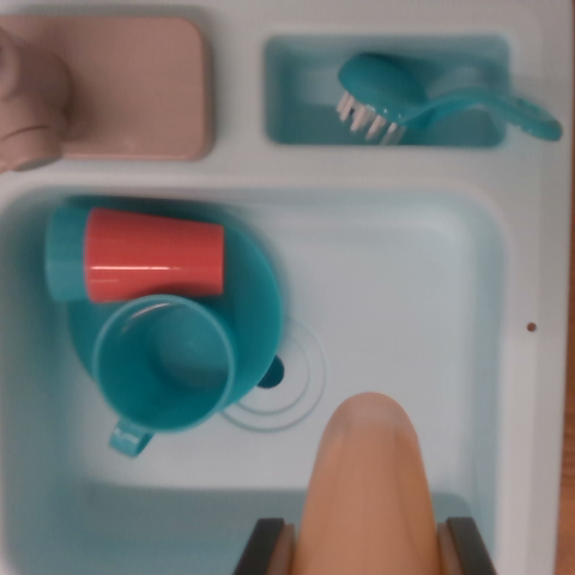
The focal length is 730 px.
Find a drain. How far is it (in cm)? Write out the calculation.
Location: (289, 389)
Edge pixels: (254, 429), (317, 340)
Size in pixels = sqrt((317 - 254)**2 + (429 - 340)**2) = 109 px
Physical size ~ 5.3 cm
Depth = focal length * physical size / size in pixels = 730 * 5.3 / 109 = 35.5 cm
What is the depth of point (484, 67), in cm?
30.2
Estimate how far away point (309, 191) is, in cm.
28.7
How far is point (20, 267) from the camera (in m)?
0.307
